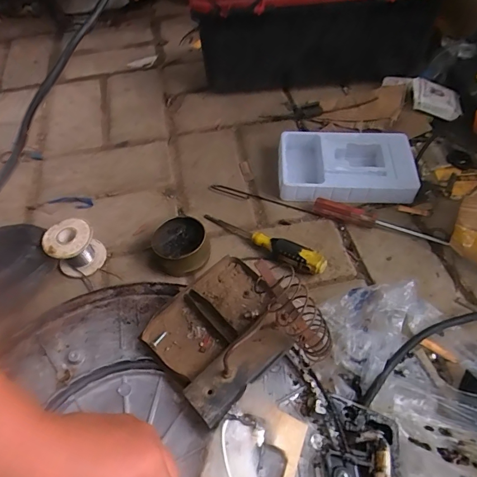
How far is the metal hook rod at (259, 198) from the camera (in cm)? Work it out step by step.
Edge pixels: (210, 185), (320, 215)
Actual span across the line of sight ≈ 15.4 cm
Apparent span = √((320 − 210)² + (215 − 185)²) = 114 px
Focal length ≈ 380 px
Depth = focal length × actual span ÷ apparent span = 380 × 15.4 ÷ 114 = 51.3 cm
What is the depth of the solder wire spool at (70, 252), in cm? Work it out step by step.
Edge pixels: (56, 223), (92, 275)
Actual span across the line of sight ≈ 7.3 cm
Apparent span = √((92 − 56)² + (275 − 223)²) = 63 px
Depth = focal length × actual span ÷ apparent span = 380 × 7.3 ÷ 63 = 44.0 cm
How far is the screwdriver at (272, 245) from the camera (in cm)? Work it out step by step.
Edge pixels: (203, 216), (325, 269)
Actual span across the line of sight ≈ 16.1 cm
Apparent span = √((325 − 203)² + (269 − 216)²) = 133 px
Depth = focal length × actual span ÷ apparent span = 380 × 16.1 ÷ 133 = 46.0 cm
